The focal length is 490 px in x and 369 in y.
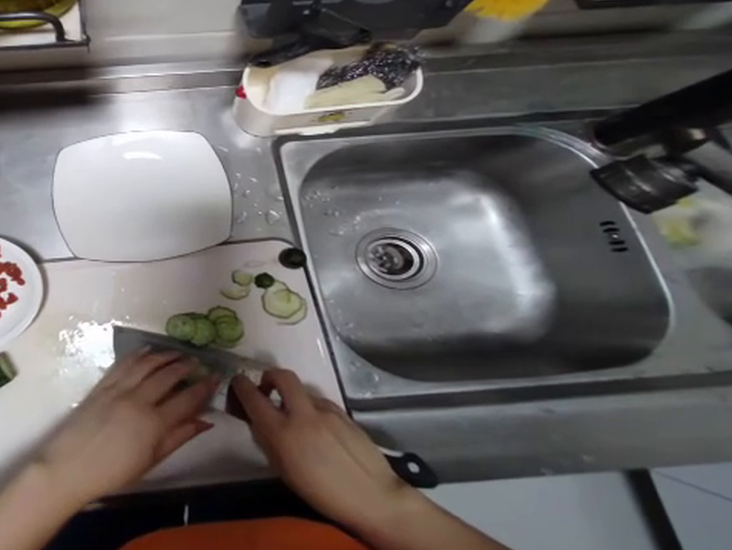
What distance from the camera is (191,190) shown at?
465 millimetres

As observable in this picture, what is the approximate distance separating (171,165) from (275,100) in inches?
5.53

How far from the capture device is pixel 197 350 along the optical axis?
47.6cm

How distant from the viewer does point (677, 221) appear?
93.0cm

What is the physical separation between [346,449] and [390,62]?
0.44 meters

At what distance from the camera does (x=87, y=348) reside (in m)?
0.43

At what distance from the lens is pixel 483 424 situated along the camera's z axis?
0.58 meters

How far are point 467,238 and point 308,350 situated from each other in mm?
402

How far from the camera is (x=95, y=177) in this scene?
0.43 metres

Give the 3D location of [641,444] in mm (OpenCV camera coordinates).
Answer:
(219, 186, 657)

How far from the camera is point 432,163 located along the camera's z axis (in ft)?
2.60

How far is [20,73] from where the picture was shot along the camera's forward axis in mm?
384

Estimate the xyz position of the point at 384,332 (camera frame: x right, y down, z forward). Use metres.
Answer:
(0.016, 0.097, 0.769)

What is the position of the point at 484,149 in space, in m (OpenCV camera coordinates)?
(0.158, -0.227, 0.759)

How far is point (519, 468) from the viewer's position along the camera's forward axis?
612 millimetres
